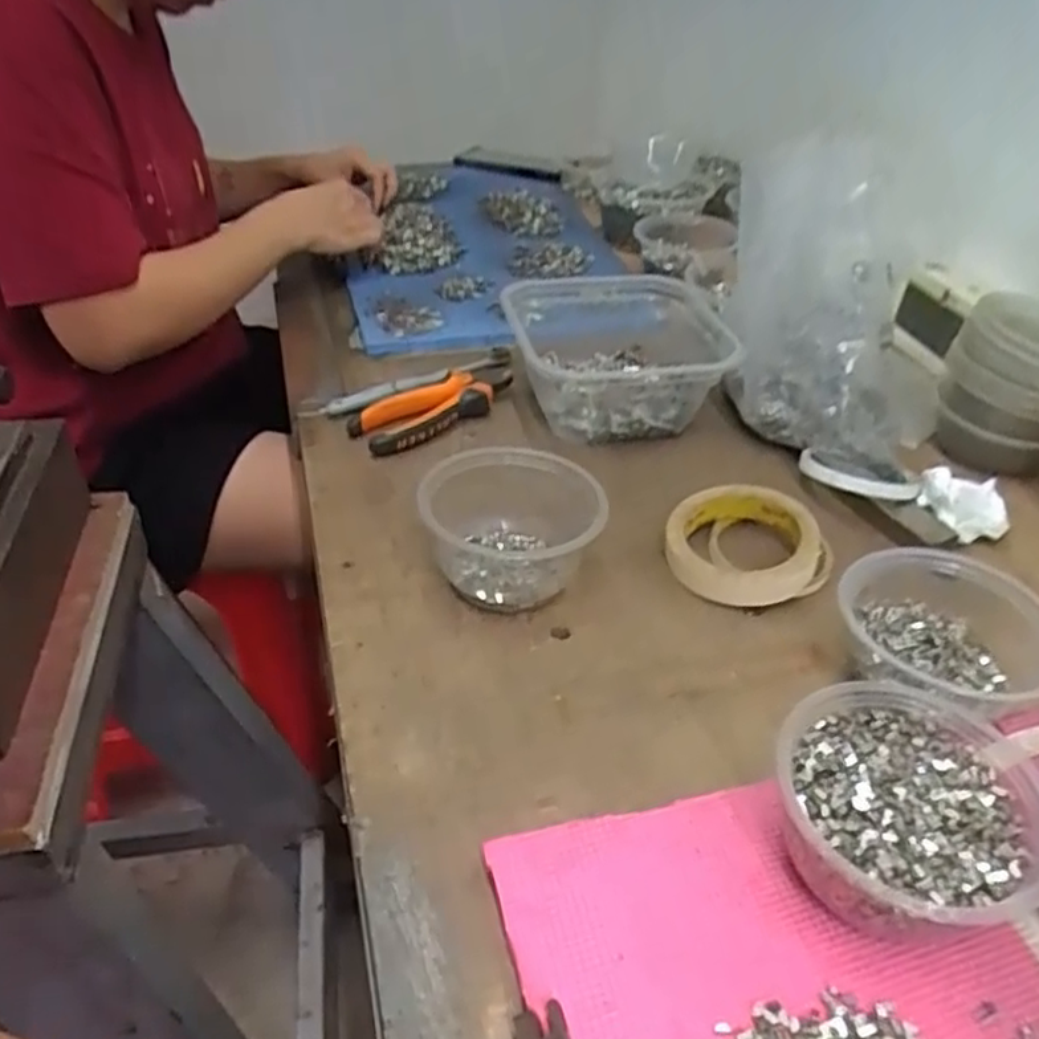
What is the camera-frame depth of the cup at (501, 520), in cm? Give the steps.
Edges: (419, 518), (608, 518)
Real size across the view ≈ 12.2 cm
Apparent size = 608 - 419 = 189 px
Focal length ≈ 860 px
Distance from the camera = focal length * real size / apparent size = 860 * 12.2 / 189 = 55.5 cm
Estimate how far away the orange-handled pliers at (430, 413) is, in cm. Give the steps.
Edges: (349, 435), (513, 379)
Real size across the view ≈ 14.1 cm
Apparent size = sqrt((513 - 349)^2 + (435 - 379)^2) = 173 px
Distance from the camera = focal length * real size / apparent size = 860 * 14.1 / 173 = 70.1 cm
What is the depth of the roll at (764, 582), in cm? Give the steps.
Edges: (664, 548), (830, 549)
Real size across the view ≈ 11.2 cm
Apparent size = sqrt((830 - 664)^2 + (549 - 548)^2) = 166 px
Distance from the camera = focal length * real size / apparent size = 860 * 11.2 / 166 = 58.0 cm
